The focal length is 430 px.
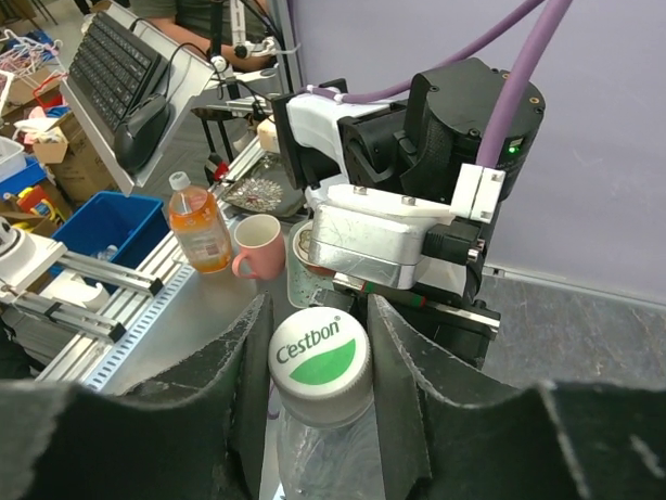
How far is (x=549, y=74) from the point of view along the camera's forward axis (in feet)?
1.817

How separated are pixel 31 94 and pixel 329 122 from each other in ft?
10.159

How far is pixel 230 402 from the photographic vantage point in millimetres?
75

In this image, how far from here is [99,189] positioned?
7.450 feet

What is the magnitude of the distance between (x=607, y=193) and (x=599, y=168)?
4.8cm

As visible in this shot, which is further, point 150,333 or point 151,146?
point 150,333

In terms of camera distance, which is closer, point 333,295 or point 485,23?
point 333,295

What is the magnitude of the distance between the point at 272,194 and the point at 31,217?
1.677 meters

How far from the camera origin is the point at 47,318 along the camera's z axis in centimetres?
77.1

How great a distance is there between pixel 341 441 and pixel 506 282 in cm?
66.1

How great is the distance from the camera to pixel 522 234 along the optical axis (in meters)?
0.752

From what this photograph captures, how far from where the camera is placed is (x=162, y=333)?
737mm

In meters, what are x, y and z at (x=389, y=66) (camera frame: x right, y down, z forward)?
(0.085, -0.273, 0.628)

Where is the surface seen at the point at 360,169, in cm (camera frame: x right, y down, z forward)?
(1.9, -5.7, 30.0)

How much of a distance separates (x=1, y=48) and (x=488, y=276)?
11.652ft

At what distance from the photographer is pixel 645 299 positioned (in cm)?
70.5

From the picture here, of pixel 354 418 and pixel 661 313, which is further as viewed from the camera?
pixel 661 313

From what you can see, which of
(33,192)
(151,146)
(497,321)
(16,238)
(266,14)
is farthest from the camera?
(33,192)

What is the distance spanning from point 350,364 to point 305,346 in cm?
1.5

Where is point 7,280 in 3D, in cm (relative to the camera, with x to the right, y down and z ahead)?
(-62.8, 5.9, 80.1)

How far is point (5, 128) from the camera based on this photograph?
2.609 metres

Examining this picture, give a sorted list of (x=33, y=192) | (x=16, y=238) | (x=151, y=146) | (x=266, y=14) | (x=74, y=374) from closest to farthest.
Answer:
(x=151, y=146)
(x=266, y=14)
(x=74, y=374)
(x=16, y=238)
(x=33, y=192)

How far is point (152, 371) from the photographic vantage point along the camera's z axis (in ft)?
2.250
